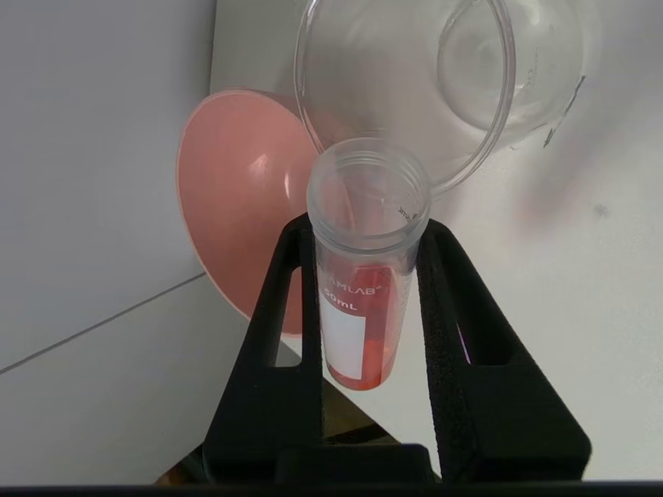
What depth would a depth sensor at the camera report for the pink bowl located at 238,208 in cm? Format: JSON
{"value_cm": 32.2}
what depth is pixel 260,21 at
In cm, please. Format: JSON
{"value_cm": 30.1}
Which one is more distant from the lens: pixel 655,223 or pixel 308,161? Format: JSON
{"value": "pixel 308,161"}
distance from camera to pixel 561,40 in cm? Format: JSON
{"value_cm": 19.7}
Depth to pixel 206,230, please. In cm, please. Format: JSON
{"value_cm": 31.5}
What is the Euclidean distance between pixel 612,286 and the pink bowl located at 238,208 in cm? Format: JSON
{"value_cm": 23.6}
